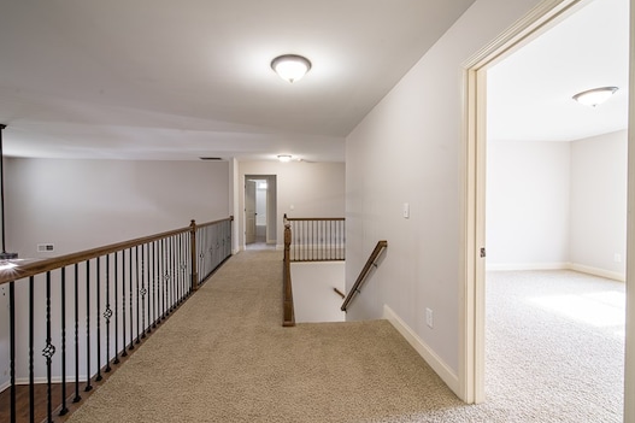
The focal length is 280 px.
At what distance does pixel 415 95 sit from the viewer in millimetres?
2314

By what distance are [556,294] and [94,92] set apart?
6.19 meters

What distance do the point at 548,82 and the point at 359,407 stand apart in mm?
3563

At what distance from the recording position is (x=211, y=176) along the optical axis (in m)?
7.27

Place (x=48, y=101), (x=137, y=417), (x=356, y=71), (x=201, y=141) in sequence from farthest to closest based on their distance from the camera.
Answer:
(x=201, y=141) → (x=48, y=101) → (x=356, y=71) → (x=137, y=417)

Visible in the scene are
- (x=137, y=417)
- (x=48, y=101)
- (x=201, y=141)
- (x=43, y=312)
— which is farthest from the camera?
(x=43, y=312)

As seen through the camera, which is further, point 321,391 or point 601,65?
point 601,65

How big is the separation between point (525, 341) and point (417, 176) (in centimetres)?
185

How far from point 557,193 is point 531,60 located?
4218mm

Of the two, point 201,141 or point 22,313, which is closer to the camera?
point 201,141

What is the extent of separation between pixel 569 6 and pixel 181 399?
9.08ft

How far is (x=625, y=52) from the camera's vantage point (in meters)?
2.44

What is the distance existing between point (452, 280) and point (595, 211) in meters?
5.26

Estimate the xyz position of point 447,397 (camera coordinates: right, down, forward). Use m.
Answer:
(0.79, 1.14, 1.78)

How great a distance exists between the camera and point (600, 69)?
8.89 feet

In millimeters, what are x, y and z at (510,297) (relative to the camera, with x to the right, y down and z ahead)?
(2598, 1156, 3961)

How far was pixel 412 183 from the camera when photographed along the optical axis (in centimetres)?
235

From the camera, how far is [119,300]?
620cm

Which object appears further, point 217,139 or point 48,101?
point 217,139

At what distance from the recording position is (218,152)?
6.03 metres

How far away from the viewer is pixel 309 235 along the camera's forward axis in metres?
7.78

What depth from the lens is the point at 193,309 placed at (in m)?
3.19

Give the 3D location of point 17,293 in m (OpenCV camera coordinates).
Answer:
(-7.08, 1.92, 6.21)
